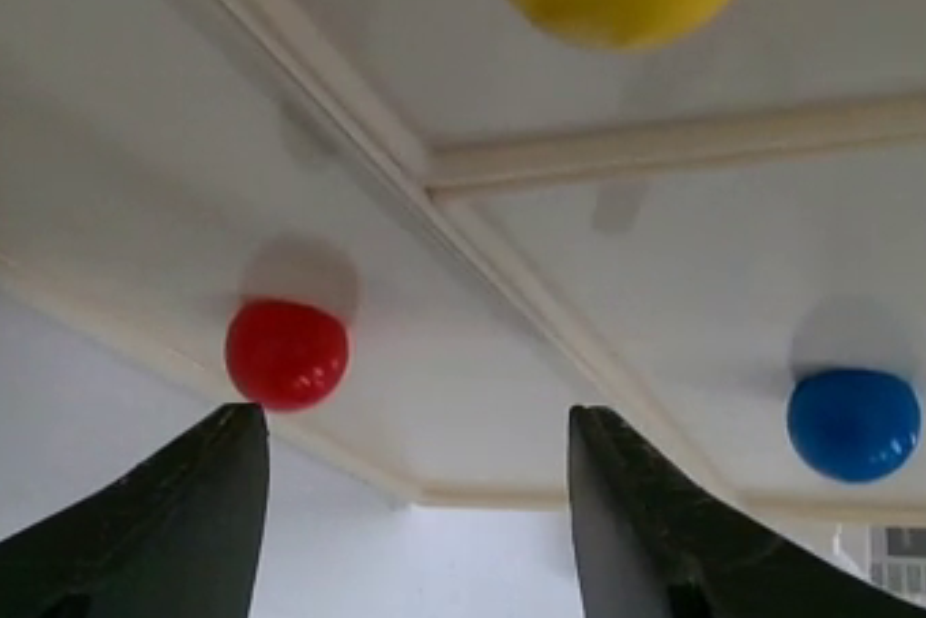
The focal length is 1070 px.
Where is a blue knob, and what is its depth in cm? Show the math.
Location: (853, 415)
Edge pixels: (788, 426), (919, 426)
Size in pixels = 919 - 788 = 131 px
Real size ≈ 1.8 cm
Depth = focal length * real size / size in pixels = 1070 * 1.8 / 131 = 14.7 cm
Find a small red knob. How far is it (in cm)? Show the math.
Location: (290, 349)
Edge pixels: (227, 355), (349, 355)
Size in pixels = 349 - 227 = 122 px
Real size ≈ 1.9 cm
Depth = focal length * real size / size in pixels = 1070 * 1.9 / 122 = 16.7 cm
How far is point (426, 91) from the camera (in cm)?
10.1
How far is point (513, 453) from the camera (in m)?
0.22
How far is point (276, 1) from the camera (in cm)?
9.0
